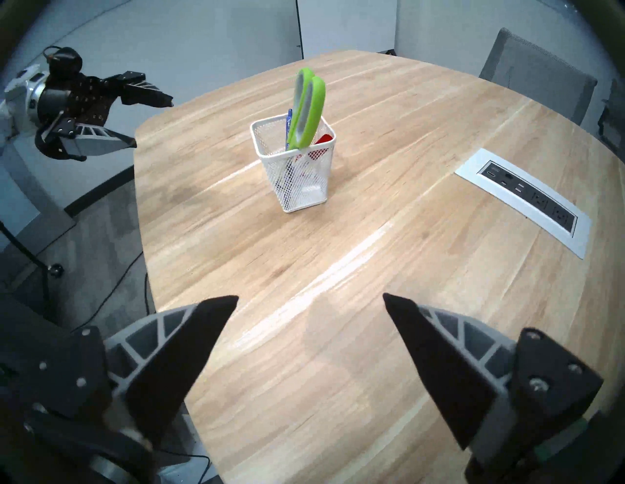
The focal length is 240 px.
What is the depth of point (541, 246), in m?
0.28
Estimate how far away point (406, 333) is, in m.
0.09
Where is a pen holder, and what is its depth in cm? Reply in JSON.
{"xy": [298, 174], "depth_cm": 29.3}
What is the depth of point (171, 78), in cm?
154.4
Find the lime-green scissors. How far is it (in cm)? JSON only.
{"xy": [309, 98], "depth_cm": 20.8}
